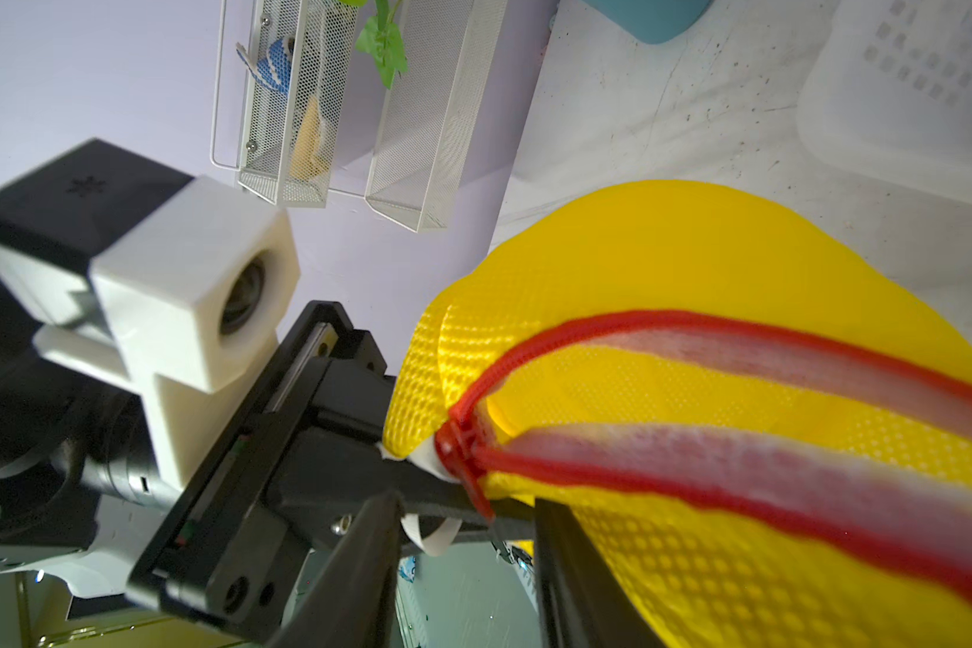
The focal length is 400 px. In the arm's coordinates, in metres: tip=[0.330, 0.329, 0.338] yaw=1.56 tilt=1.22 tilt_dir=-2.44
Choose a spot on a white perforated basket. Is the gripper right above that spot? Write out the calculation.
White perforated basket: at (914, 98)
Spot straight below the gripper: (918, 471)
Gap right in the image ≈ 0.062 m
Gap up in the image ≈ 0.187 m
Image right, in the arm's axes = (cos(yaw), sin(yaw)) = (cos(1.56), sin(1.56)) = (0.011, 1.000)
Image up, in the arm's axes = (-sin(yaw), cos(yaw)) = (-1.000, 0.011)
Move = gap right × image right + gap up × image up = 0.062 × (0.011, 1.000) + 0.187 × (-1.000, 0.011) = (-0.186, 0.064) m
Target = tip + move = (0.330, 0.329) + (-0.186, 0.064) = (0.144, 0.393) m
Length of the move = √((-0.186)² + 0.064²) = 0.197 m
Lined up (within 0.02 m)? 0.197 ≥ 0.02, so no
